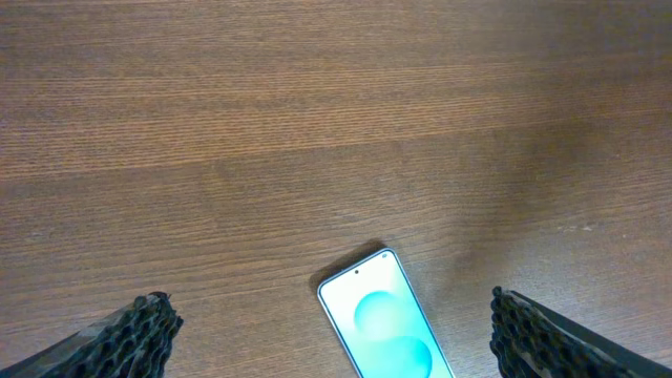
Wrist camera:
**How far does the camera sit from pixel (621, 284) in inches? Digits only.**
13.2

**How much deeper does pixel (574, 113) sit in the image than pixel (408, 314) in inches? Digits only.**
1.7

**Is the camera more than 6 inches away from pixel (596, 137)? Reply YES or NO.**
YES.

**Hey, which is nearer the camera, pixel (145, 274) or pixel (393, 75)?**
pixel (145, 274)

